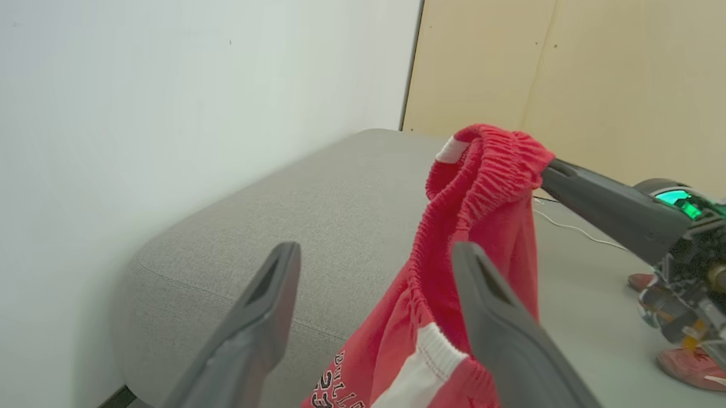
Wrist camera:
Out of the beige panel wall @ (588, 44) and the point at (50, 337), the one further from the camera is the beige panel wall @ (588, 44).
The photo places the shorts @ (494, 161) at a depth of 17 cm.
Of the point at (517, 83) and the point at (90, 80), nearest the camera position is the point at (90, 80).
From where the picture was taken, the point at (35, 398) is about 53 cm away.
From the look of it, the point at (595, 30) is 159 cm from the camera.
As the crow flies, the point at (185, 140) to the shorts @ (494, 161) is 60 cm.
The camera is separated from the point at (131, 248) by 61 cm.
